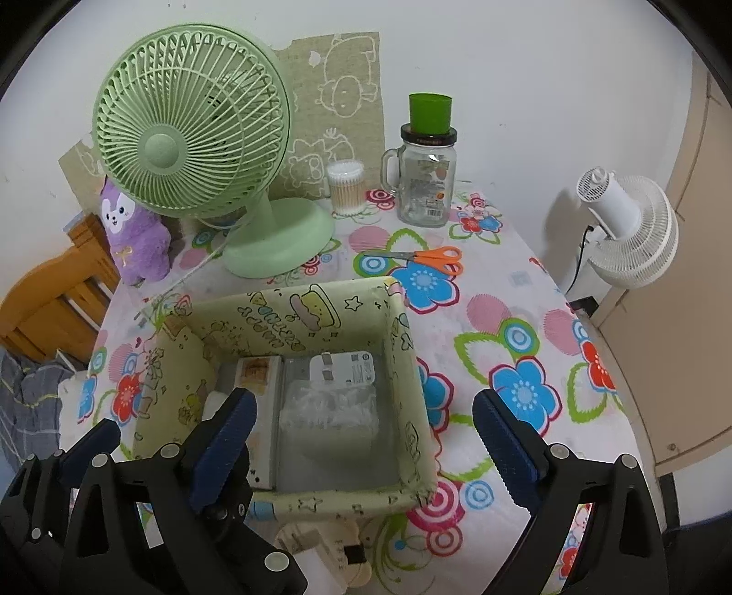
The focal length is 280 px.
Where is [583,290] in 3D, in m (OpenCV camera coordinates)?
(1.003, -0.103, 1.001)

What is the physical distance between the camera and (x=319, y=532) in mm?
172

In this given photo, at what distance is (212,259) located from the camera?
0.392 m

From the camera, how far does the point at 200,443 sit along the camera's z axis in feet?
0.237

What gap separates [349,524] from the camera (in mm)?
178

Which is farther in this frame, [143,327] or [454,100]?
[454,100]

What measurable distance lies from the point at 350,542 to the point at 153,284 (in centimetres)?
46.5

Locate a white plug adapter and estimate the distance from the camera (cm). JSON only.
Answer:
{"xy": [344, 369], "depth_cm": 19.9}

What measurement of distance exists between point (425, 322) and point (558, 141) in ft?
1.801

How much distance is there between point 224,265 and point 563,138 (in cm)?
72.9

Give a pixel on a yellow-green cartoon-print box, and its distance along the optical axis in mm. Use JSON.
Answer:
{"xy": [402, 361], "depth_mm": 168}

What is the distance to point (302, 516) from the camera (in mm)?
112

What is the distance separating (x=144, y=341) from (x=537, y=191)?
82.7 cm

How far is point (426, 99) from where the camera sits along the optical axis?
0.250 meters

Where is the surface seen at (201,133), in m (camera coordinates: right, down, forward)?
(-0.128, -0.141, 0.161)

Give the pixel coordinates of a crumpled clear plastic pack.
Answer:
(330, 408)

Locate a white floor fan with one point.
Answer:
(627, 229)

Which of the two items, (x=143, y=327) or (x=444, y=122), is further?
(x=143, y=327)

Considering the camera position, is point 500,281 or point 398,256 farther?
point 398,256

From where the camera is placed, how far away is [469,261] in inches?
13.55

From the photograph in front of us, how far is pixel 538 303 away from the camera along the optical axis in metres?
0.296
